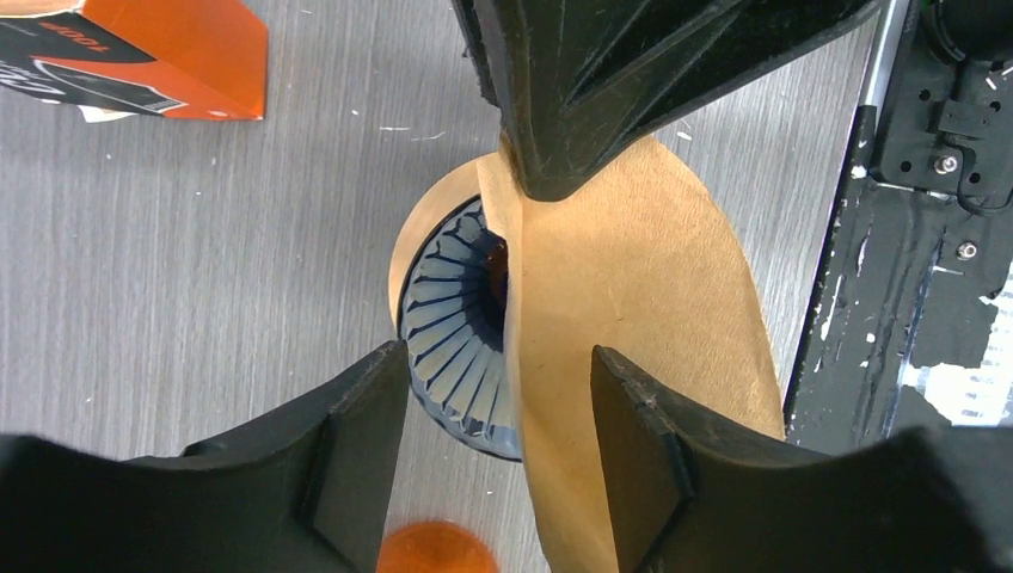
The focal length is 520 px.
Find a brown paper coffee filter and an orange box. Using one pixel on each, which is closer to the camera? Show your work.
Brown paper coffee filter: at (631, 281), depth ~ 14.1 cm
Orange box: at (139, 56), depth ~ 20.7 cm
Comparison: 14.1 < 20.7
Closer: brown paper coffee filter
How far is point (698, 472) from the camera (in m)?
0.067
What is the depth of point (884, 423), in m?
0.322
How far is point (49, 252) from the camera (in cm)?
31.7
